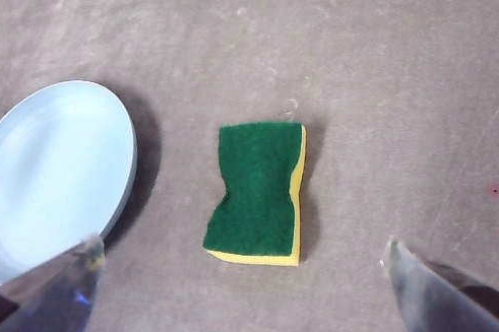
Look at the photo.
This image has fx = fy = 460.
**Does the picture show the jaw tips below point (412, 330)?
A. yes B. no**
B.

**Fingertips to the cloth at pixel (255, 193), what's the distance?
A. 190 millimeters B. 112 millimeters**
A.

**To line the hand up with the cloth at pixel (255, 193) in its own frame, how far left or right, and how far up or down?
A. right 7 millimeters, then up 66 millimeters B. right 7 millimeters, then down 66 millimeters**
B.

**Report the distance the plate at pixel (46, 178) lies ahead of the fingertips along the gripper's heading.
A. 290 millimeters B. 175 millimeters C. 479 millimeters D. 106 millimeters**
A.

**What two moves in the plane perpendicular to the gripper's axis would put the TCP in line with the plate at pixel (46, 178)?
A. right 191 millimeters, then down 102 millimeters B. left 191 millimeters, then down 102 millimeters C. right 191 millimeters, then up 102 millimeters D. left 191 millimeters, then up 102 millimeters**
B.

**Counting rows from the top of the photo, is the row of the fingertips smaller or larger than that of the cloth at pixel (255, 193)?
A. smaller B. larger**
B.

